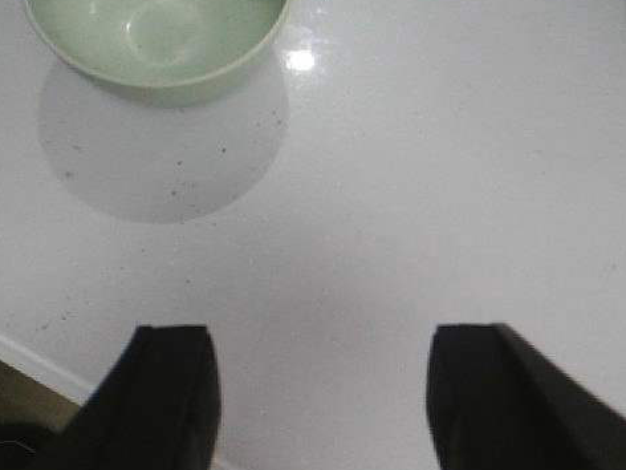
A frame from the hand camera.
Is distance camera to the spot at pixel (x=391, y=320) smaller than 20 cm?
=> Nope
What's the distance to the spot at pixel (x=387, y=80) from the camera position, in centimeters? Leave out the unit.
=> 37.3
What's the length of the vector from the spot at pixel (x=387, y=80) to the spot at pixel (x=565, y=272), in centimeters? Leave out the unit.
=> 14.3
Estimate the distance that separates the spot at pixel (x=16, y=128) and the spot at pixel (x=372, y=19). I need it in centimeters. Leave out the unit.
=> 21.1
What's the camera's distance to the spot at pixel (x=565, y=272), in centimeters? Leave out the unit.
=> 34.4
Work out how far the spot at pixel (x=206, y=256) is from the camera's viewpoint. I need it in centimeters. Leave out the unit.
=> 33.4
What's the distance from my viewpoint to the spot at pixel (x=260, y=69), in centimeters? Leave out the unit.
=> 37.0
